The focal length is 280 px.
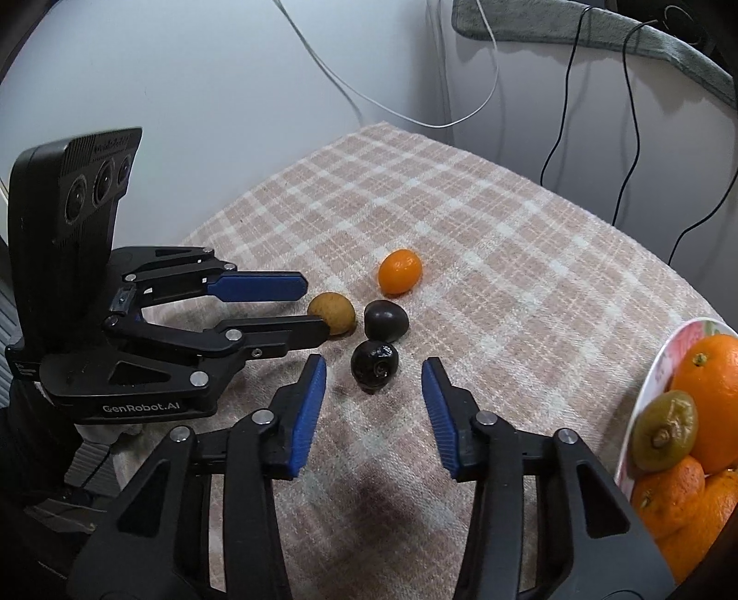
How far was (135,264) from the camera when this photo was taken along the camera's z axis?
0.120 meters

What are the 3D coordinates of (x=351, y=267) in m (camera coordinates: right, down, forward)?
(-0.014, -0.017, 0.197)

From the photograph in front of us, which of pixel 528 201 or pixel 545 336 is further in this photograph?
pixel 528 201

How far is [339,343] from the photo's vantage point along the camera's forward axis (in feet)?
0.542

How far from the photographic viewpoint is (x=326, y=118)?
32.2 cm

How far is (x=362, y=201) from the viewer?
0.240 m

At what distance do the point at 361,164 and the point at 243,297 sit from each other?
0.661ft

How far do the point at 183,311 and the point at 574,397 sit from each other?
0.933ft

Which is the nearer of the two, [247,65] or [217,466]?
[217,466]

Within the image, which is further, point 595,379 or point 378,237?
point 378,237

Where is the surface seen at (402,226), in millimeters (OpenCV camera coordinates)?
(24, -49, 210)

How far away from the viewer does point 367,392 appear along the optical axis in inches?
5.63

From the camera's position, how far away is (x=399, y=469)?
115mm

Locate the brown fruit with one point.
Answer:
(335, 310)

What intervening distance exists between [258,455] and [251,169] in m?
0.328

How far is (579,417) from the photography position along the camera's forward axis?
0.346ft

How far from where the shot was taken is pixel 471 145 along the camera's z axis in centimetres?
44.6

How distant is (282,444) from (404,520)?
0.259 ft
